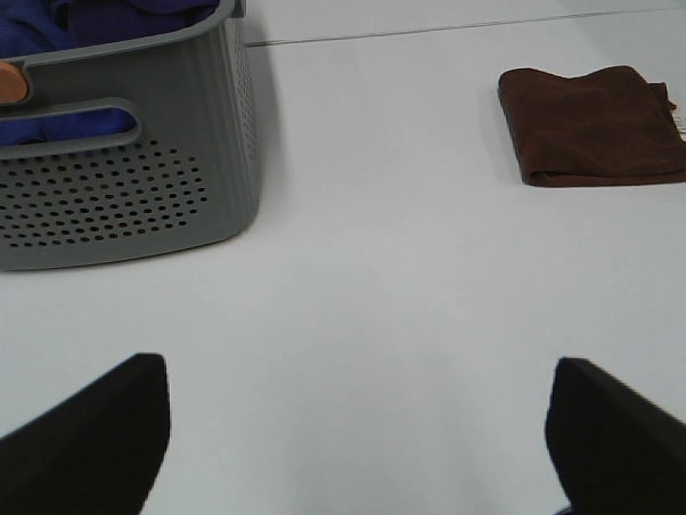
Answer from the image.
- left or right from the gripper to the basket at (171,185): left
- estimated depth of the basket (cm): 41.8
